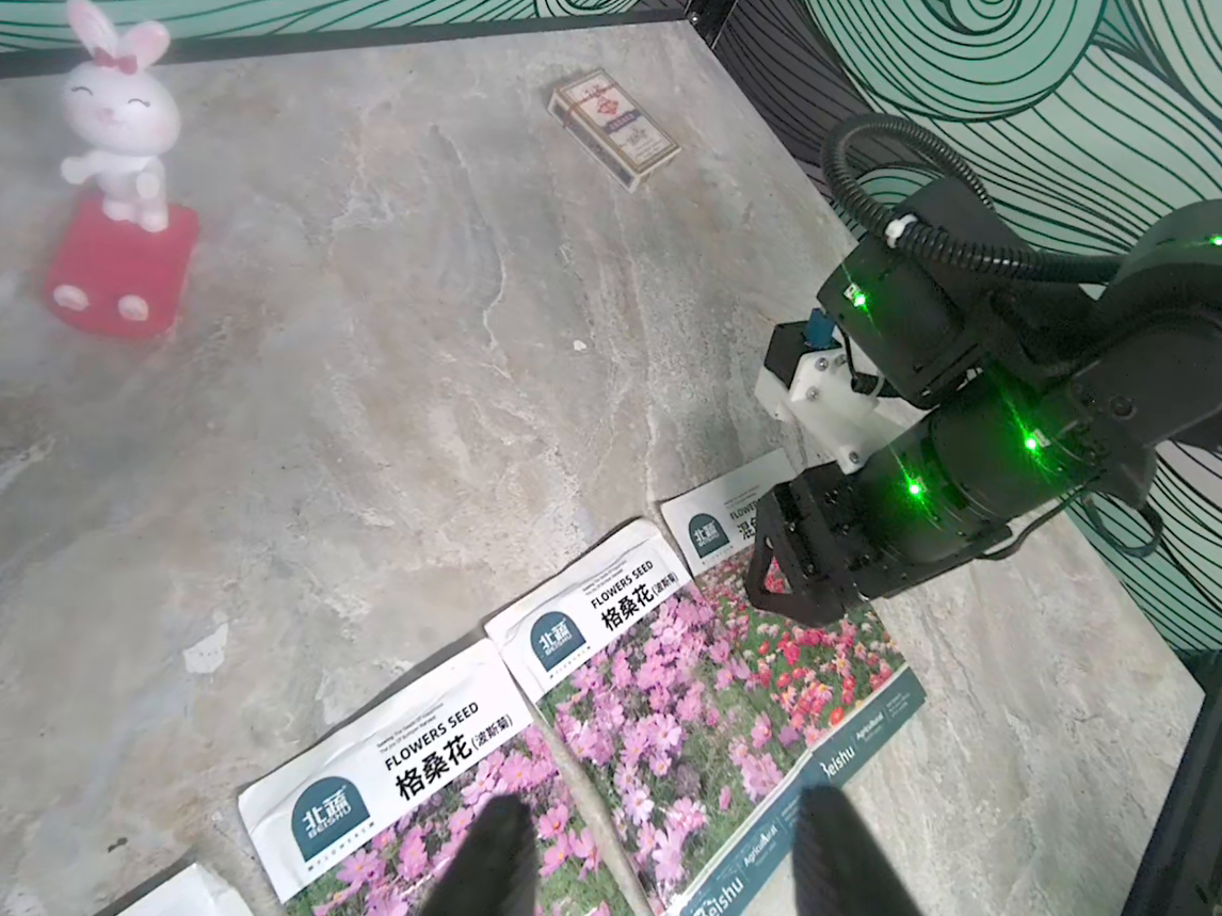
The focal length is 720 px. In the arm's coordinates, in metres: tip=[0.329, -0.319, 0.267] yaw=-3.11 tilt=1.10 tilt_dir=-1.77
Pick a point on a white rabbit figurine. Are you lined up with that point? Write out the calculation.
White rabbit figurine: pixel (118, 107)
Where the gripper would land if it went straight down: (402, 879)
Offset right in the picture ≈ -0.177 m
Offset up in the picture ≈ 0.257 m
Picture right, in the arm's axes = (cos(yaw), sin(yaw)) = (cos(-3.11), sin(-3.11)) = (-1.000, -0.032)
Picture up, in the arm's axes = (-sin(yaw), cos(yaw)) = (0.032, -1.000)
Move = offset right · picture right + offset up · picture up = -0.177 · (-1.000, -0.032) + 0.257 · (0.032, -1.000) = (0.185, -0.251) m
Goal = tip + move = (0.329, -0.319) + (0.185, -0.251) = (0.514, -0.570) m
Length of the move = √(0.185² + (-0.251)²) = 0.312 m
Lined up (within 0.02 m)? 0.312 ≥ 0.02, so no
